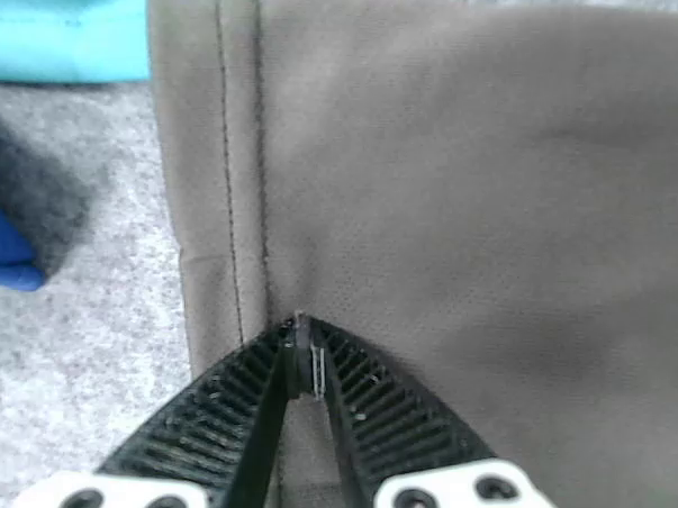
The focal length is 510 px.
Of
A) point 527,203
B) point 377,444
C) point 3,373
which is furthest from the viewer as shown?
point 3,373

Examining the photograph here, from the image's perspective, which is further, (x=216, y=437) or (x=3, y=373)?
(x=3, y=373)

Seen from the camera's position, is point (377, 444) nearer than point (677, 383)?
Yes

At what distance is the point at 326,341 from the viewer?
4.27 inches

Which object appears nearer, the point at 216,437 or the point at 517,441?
the point at 216,437

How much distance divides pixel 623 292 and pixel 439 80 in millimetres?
59

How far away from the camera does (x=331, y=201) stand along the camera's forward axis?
4.17 inches

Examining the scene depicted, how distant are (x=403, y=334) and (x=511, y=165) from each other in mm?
42

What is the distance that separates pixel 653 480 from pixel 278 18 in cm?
13.1

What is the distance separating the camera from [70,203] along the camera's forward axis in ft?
0.373

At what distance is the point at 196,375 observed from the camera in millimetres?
118

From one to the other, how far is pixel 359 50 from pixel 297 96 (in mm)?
15

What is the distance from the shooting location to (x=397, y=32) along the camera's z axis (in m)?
0.097

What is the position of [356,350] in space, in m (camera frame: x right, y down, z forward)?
(0.004, 0.020, 0.105)

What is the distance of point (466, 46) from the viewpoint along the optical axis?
0.096 m

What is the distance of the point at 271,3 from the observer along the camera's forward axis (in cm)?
9.5

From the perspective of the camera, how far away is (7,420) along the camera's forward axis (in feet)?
0.430

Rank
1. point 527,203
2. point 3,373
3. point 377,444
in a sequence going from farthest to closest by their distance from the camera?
point 3,373
point 527,203
point 377,444

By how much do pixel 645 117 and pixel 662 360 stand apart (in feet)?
0.175

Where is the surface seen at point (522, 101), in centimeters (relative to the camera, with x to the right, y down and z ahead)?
(3.5, -2.9, 9.9)

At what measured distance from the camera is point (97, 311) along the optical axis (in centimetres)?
12.1

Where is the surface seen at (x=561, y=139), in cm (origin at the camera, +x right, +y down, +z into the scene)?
(4.4, -2.2, 10.2)

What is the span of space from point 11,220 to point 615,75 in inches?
5.11
